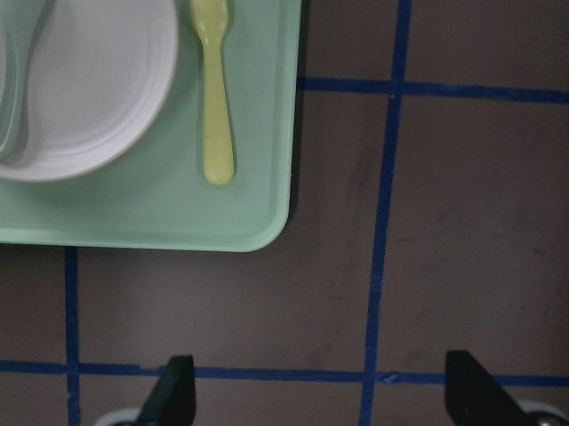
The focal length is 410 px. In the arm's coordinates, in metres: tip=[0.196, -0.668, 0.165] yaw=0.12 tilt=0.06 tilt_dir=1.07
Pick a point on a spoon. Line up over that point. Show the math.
Spoon: pixel (210, 13)
Where the gripper would land: (296, 273)
Offset right in the picture ≈ -0.059 m
Offset up in the picture ≈ 0.195 m
Picture right, in the arm's axes = (cos(yaw), sin(yaw)) = (cos(0.12), sin(0.12)) = (0.993, 0.120)
Picture up, in the arm's axes = (-sin(yaw), cos(yaw)) = (-0.120, 0.993)
Move = offset right · picture right + offset up · picture up = -0.059 · (0.993, 0.120) + 0.195 · (-0.120, 0.993) = (-0.082, 0.187) m
New position = tip + move = (0.196, -0.668) + (-0.082, 0.187) = (0.114, -0.481) m
Distance to move = √((-0.082)² + 0.187²) = 0.204 m
Lined up before the move (within 0.02 m)? 0.204 ≥ 0.02, so no
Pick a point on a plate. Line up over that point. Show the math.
Plate: pixel (103, 62)
Where the gripper would land: (296, 273)
Offset right in the picture ≈ -0.138 m
Offset up in the picture ≈ 0.164 m
Picture right, in the arm's axes = (cos(yaw), sin(yaw)) = (cos(0.12), sin(0.12)) = (0.993, 0.120)
Picture up, in the arm's axes = (-sin(yaw), cos(yaw)) = (-0.120, 0.993)
Move = offset right · picture right + offset up · picture up = -0.138 · (0.993, 0.120) + 0.164 · (-0.120, 0.993) = (-0.157, 0.146) m
New position = tip + move = (0.196, -0.668) + (-0.157, 0.146) = (0.039, -0.522) m
Distance to move = √((-0.157)² + 0.146²) = 0.214 m
Lined up before the move (within 0.02 m)? 0.214 ≥ 0.02, so no
